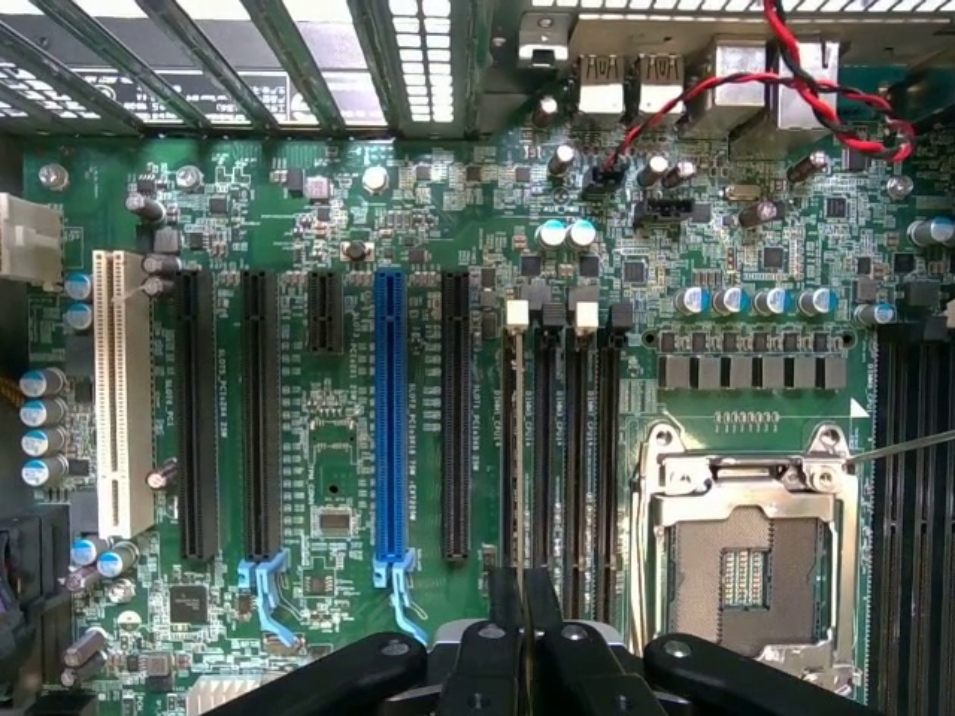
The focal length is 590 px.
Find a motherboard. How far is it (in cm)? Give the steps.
Position in the image: (346, 379)
Edges: (28, 427), (875, 408)
Apparent size = √((875 − 28)² + (427 − 408)²) = 847 px
Actual size ≈ 27.5 cm
Distance = focal length × actual size / apparent size = 590 × 27.5 / 847 = 19.2 cm
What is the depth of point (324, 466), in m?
0.190
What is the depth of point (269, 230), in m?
0.187
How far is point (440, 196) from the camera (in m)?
0.189
